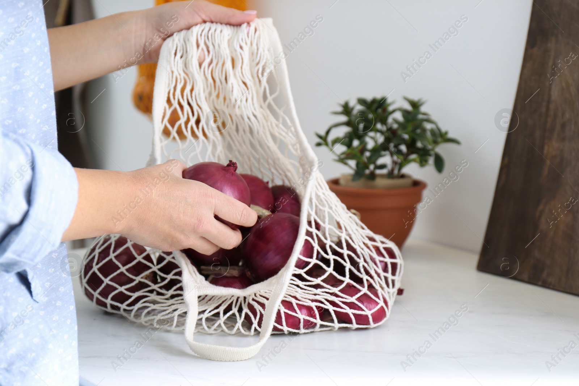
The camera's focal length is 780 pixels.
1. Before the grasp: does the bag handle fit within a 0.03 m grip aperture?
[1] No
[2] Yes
[1]
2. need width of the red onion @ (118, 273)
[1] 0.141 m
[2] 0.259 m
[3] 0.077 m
[3]
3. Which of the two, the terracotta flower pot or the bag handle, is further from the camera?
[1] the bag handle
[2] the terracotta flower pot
[2]
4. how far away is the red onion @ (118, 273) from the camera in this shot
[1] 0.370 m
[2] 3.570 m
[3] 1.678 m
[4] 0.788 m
[4]
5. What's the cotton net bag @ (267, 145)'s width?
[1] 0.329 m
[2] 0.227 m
[1]
